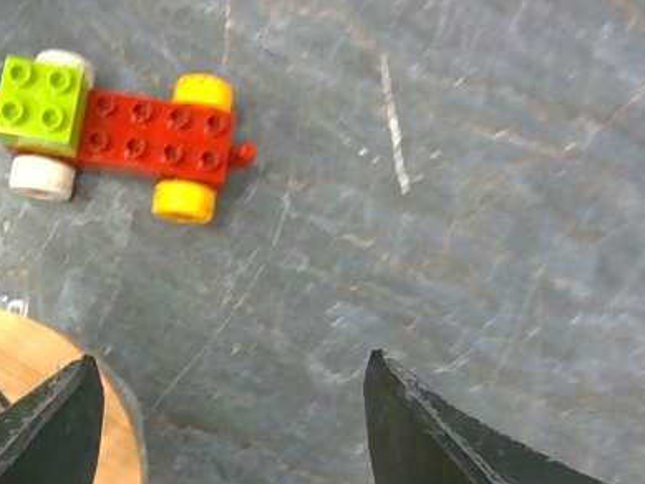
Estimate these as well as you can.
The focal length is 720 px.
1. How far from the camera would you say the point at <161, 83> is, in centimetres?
approximately 34.0 cm
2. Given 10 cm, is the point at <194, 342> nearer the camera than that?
no
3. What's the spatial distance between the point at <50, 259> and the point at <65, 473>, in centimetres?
approximately 22.2 cm
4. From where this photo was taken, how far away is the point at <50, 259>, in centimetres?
approximately 31.5 cm
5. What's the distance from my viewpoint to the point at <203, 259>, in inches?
approximately 12.9 in
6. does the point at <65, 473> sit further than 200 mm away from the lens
no
